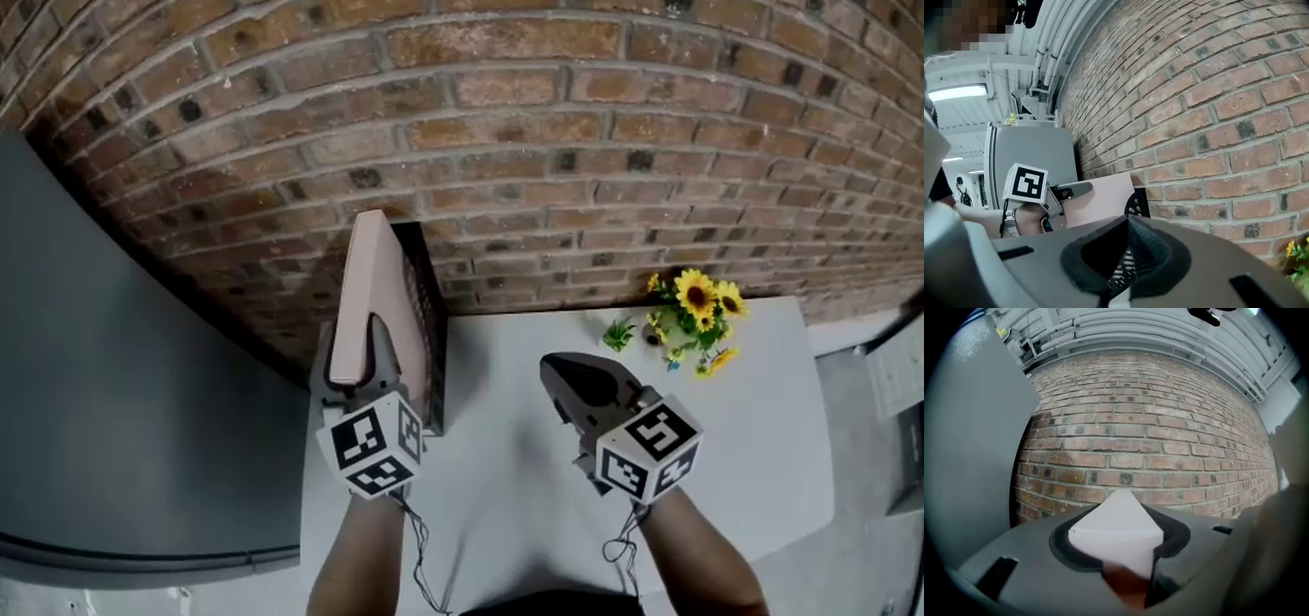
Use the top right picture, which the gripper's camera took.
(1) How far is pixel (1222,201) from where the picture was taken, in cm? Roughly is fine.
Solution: Its depth is about 17 centimeters.
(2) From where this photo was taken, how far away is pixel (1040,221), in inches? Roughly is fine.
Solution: Estimated at 7 inches.
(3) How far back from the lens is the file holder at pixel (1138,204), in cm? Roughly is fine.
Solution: About 32 centimeters from the camera.
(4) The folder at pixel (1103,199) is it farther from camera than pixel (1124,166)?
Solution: Nope.
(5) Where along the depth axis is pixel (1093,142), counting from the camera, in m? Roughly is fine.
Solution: It's about 0.63 meters away.
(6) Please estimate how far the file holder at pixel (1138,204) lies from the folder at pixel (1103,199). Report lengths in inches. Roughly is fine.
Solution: I get 5 inches.
